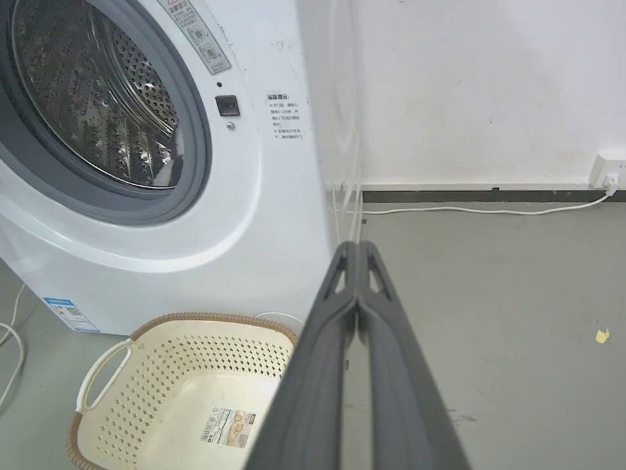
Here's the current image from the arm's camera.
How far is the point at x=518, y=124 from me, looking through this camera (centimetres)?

75.7 centimetres

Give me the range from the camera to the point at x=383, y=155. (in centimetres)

88.1 centimetres

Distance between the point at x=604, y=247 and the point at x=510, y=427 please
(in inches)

21.8 inches

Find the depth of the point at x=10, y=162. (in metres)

0.475 metres

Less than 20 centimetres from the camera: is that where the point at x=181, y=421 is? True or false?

false

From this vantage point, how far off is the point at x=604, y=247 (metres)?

0.713 metres

